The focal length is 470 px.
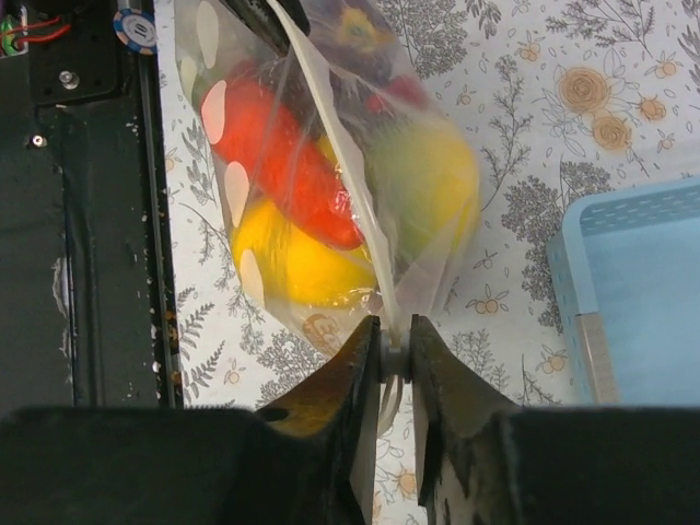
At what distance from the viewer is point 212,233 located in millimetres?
373

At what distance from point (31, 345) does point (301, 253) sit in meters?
0.283

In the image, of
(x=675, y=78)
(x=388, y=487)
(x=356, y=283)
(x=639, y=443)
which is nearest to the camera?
(x=639, y=443)

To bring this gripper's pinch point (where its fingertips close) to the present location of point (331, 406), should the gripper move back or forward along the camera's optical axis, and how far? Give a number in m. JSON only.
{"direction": "back", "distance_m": 0.070}

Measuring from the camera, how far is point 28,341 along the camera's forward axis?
0.371 metres

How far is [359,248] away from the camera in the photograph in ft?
0.599

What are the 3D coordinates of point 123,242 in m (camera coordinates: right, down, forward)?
(-0.172, -0.015, 0.380)

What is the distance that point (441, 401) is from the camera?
3.11 inches

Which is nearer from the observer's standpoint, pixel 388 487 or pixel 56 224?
pixel 388 487

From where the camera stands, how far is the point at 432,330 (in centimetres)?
12.3

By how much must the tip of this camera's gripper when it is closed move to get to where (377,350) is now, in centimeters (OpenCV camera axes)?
(-0.7, 0.3, -2.7)

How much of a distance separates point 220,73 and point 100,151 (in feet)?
0.751

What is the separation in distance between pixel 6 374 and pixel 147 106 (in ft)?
0.747

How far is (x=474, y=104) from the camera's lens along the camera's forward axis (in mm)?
366

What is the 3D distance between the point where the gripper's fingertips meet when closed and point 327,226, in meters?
0.054

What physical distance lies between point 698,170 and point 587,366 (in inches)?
8.08

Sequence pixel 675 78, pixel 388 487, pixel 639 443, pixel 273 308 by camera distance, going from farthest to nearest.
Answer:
pixel 675 78, pixel 388 487, pixel 273 308, pixel 639 443

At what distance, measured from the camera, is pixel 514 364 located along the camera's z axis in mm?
327

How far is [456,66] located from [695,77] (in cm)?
18.9

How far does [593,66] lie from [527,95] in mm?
59

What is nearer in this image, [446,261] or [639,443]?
[639,443]

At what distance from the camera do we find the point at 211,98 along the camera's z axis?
0.721 feet

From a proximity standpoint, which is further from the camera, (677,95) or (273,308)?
(677,95)

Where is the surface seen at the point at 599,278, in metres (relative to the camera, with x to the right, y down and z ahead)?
(0.182, 0.012, 0.328)

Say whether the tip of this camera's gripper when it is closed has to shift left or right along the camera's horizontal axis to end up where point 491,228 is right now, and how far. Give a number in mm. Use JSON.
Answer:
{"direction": "right", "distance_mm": 92}

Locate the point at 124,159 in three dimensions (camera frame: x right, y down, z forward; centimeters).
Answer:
(-17.7, -8.2, 39.2)

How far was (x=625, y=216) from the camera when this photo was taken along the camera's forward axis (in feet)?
0.974
